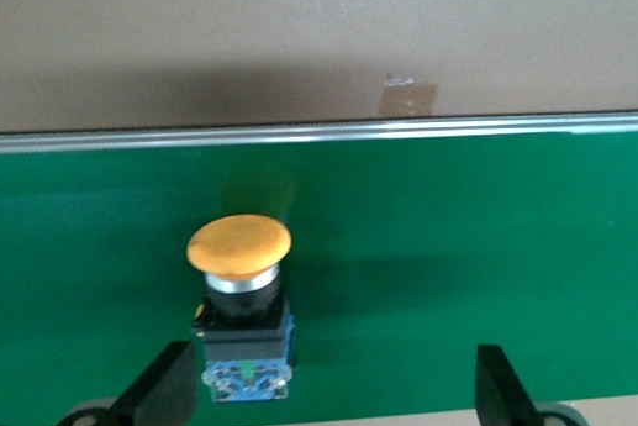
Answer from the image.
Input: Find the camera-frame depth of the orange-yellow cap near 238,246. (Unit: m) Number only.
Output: 0.188
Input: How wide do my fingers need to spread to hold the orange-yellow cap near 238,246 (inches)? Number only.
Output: 1.6
